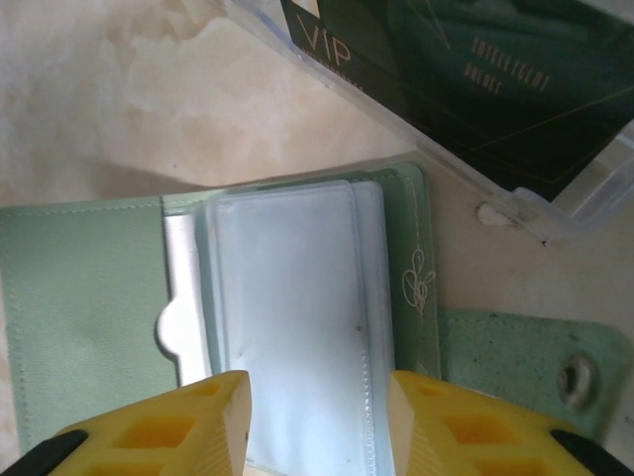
### Suppose someone pokes the credit cards at pixel <476, 78> so it slides left in the picture; does it go toward the centre or away from the centre of the frame?
Toward the centre

### From the viewpoint of someone facing the lens, which side is the credit cards at pixel <476, 78> on when compared to the round notch at pixel <173, 333>, left or right?
Left

### When the gripper slides sideways to push the round notch at pixel <173, 333>, which side of the gripper trails, left or right, from the camera's view?
Right

### If pixel rows were numbered from the bottom of the photo upward, which of the credit cards at pixel <476, 78> or the round notch at pixel <173, 333> would sit on a lower-numbered row?
The round notch

